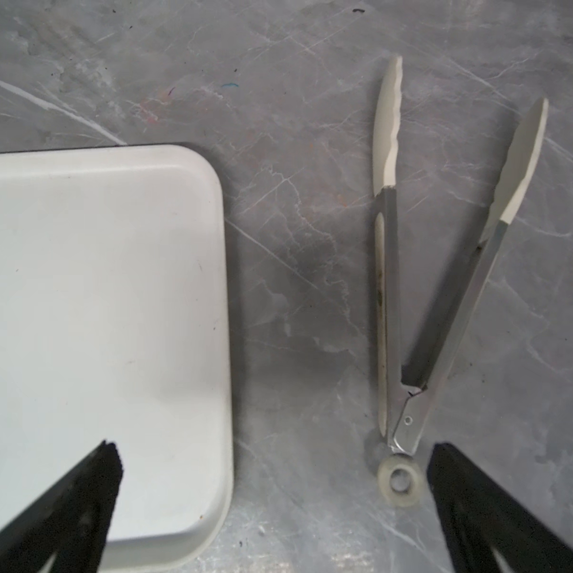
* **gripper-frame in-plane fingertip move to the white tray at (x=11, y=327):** left by 6.0 inches, then down by 0.9 inches
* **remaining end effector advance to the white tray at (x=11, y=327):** 3.9 inches
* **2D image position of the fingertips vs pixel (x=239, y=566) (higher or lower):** higher
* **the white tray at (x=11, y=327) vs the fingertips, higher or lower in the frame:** higher
